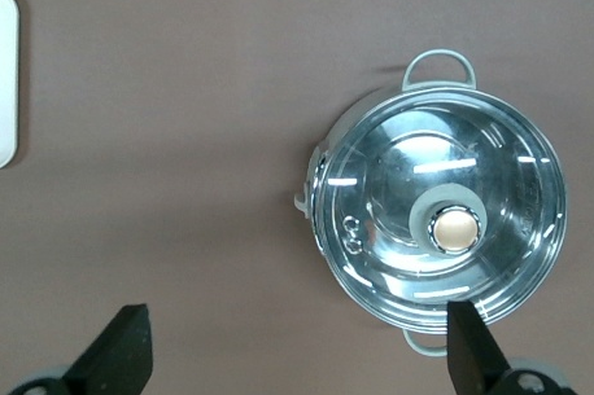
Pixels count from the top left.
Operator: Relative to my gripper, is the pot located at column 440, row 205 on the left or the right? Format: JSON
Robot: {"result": "right"}
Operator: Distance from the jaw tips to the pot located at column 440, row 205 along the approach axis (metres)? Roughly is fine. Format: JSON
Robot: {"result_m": 0.27}
